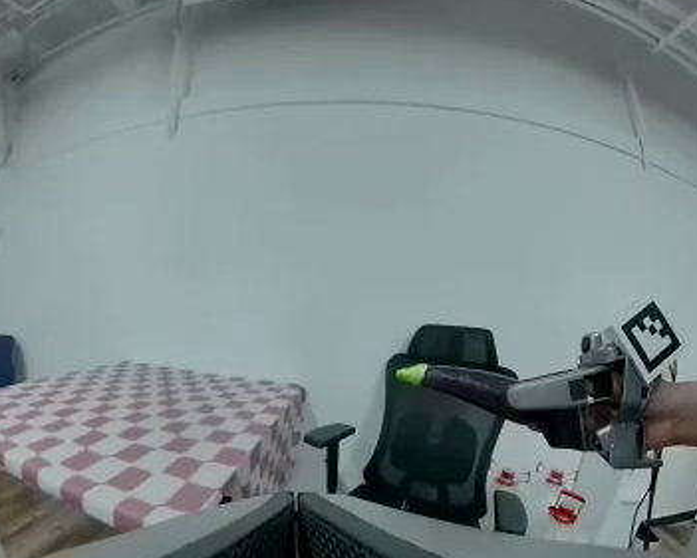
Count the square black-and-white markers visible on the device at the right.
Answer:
One marker
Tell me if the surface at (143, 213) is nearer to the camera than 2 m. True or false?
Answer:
true
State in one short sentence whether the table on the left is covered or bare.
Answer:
The table is covered with a checkered cloth.
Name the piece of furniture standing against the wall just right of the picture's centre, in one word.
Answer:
Chair
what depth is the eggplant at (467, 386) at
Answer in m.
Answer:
Measured from the camera, the eggplant at (467, 386) is 0.3 m away.
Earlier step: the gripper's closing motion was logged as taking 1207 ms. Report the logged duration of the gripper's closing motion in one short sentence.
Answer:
The closing motion was logged as taking 1207 ms.
